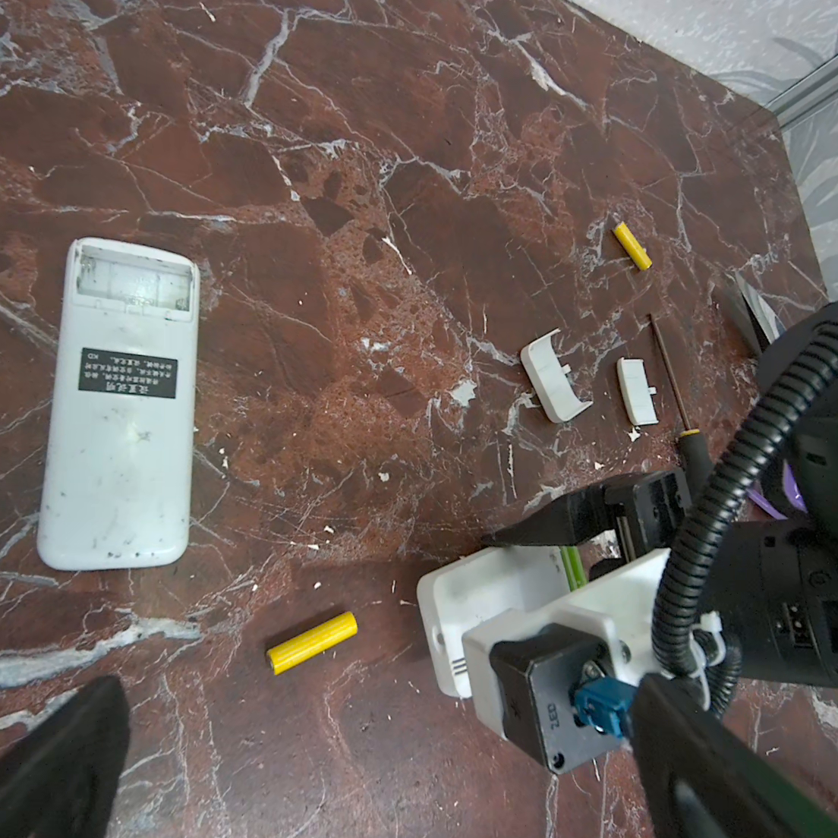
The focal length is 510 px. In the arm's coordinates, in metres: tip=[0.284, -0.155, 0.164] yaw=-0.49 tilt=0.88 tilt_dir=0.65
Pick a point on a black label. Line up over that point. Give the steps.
Black label: at (117, 373)
Spot straight below the gripper: (214, 640)
Error right in the image: about -0.054 m
Error up in the image: about 0.101 m
Image right, in the arm's axes = (cos(yaw), sin(yaw)) = (cos(-0.49), sin(-0.49)) = (0.882, -0.471)
Image up, in the arm's axes = (-sin(yaw), cos(yaw)) = (0.471, 0.882)
Move = error right * image right + error up * image up = -0.054 * (0.882, -0.471) + 0.101 * (0.471, 0.882) = (0.000, 0.115) m
New position = tip + move = (0.284, -0.155) + (0.000, 0.115) = (0.284, -0.040) m
Distance to move = sqrt(0.000^2 + 0.115^2) = 0.115 m
Already lined up (within 0.02 m)? 0.115 >= 0.02, so no
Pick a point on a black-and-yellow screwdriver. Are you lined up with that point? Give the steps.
Black-and-yellow screwdriver: at (694, 452)
Spot straight below the gripper: (214, 640)
Error right in the image: about 0.349 m
Error up in the image: about 0.115 m
Image right, in the arm's axes = (cos(yaw), sin(yaw)) = (cos(-0.49), sin(-0.49)) = (0.882, -0.471)
Image up, in the arm's axes = (-sin(yaw), cos(yaw)) = (0.471, 0.882)
Move = error right * image right + error up * image up = 0.349 * (0.882, -0.471) + 0.115 * (0.471, 0.882) = (0.362, -0.063) m
New position = tip + move = (0.284, -0.155) + (0.362, -0.063) = (0.646, -0.218) m
Distance to move = sqrt(0.362^2 + (-0.063)^2) = 0.367 m
Lined up (within 0.02 m)? 0.367 >= 0.02, so no
